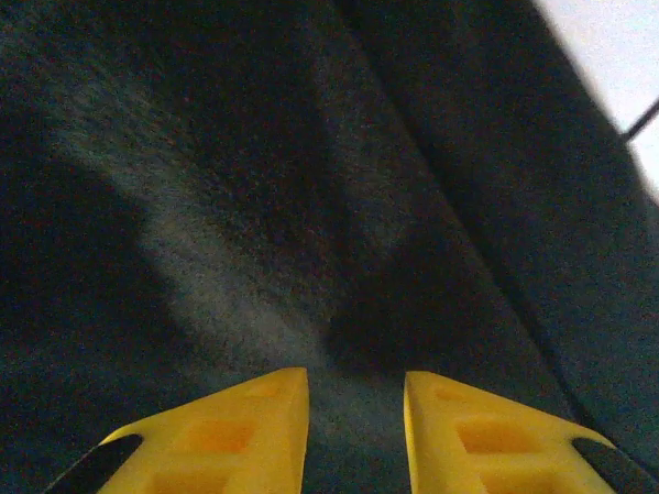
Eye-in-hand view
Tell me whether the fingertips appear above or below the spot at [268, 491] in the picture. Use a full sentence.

In the picture, the fingertips are above the spot at [268, 491].

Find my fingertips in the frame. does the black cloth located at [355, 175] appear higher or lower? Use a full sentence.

The black cloth located at [355, 175] is higher in the frame.

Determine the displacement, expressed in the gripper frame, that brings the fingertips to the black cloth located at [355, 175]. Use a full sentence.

From the current fingertip position, the black cloth located at [355, 175] is reached by moving 0.0 centimeters to the left, 3.5 centimeters up and 4.1 centimeters forward.

